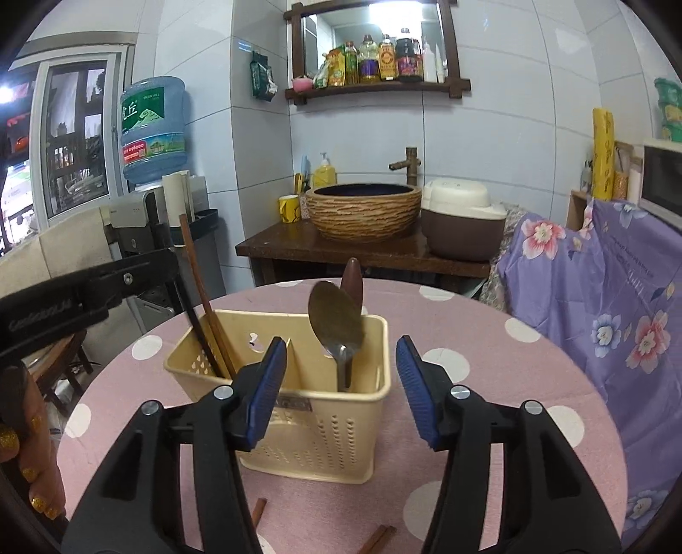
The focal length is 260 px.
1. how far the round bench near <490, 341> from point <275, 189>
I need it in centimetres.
That's roughly 97.2 centimetres.
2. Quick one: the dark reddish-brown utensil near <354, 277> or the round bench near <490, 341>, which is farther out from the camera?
That would be the round bench.
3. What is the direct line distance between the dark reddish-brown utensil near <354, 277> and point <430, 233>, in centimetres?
53.6 centimetres
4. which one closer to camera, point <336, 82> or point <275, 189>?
Point <336, 82> is closest.
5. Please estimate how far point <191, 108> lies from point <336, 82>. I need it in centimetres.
Approximately 57.9 centimetres.
